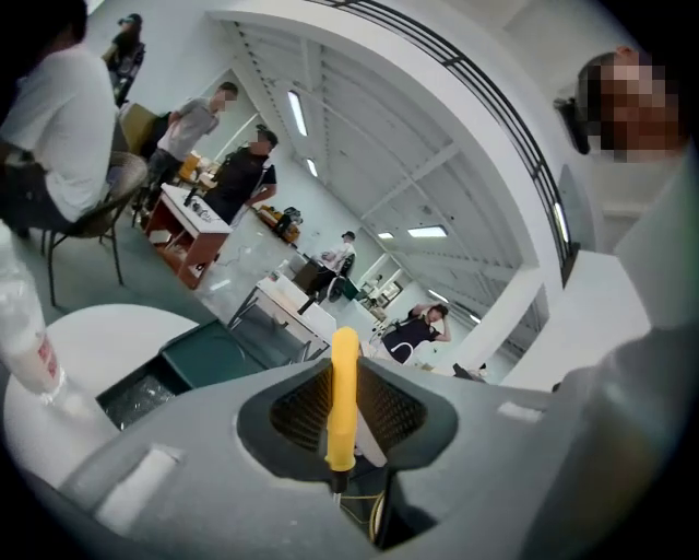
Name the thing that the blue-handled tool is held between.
The tool's handle is yellow, not blue; it's between the gripper's jaws.
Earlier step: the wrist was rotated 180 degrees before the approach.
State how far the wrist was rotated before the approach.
180 degrees
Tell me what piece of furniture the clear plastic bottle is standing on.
A round white table or stool
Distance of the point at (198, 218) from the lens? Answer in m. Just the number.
0.98
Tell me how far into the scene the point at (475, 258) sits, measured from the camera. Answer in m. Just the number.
2.54
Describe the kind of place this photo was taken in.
It is a large indoor workspace with white walls, work tables and ceiling lights.
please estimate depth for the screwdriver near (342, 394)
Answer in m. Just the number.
0.10
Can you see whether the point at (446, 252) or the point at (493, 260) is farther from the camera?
point at (446, 252)
